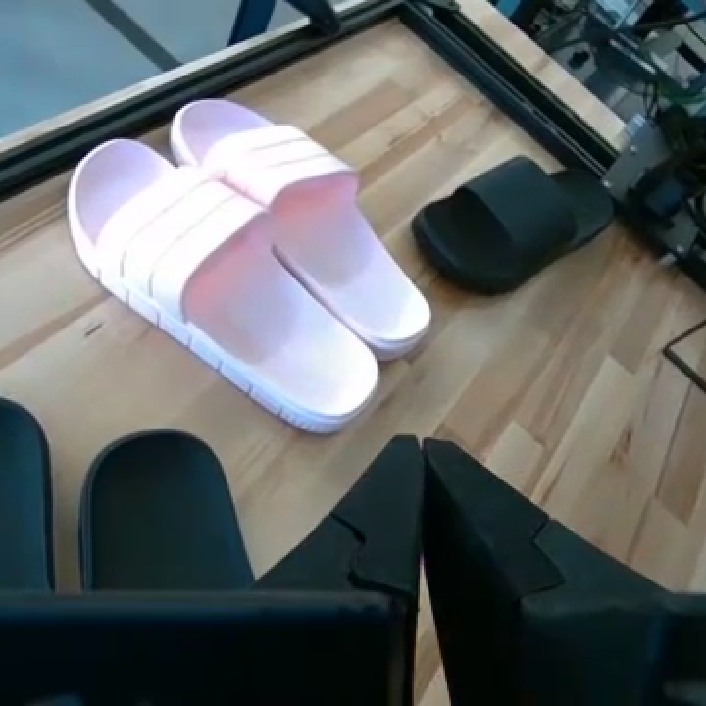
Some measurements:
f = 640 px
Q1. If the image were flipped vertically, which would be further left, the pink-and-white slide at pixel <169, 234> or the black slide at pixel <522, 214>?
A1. the pink-and-white slide

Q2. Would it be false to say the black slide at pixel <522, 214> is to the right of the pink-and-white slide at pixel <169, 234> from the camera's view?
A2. no

